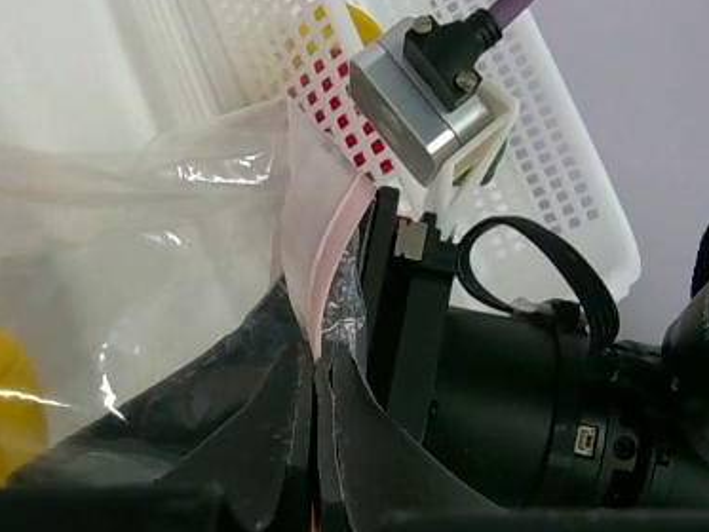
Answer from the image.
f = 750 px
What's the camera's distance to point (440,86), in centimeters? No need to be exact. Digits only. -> 20
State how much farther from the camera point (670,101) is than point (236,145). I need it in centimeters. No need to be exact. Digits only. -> 26
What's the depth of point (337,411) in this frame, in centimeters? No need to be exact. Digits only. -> 11
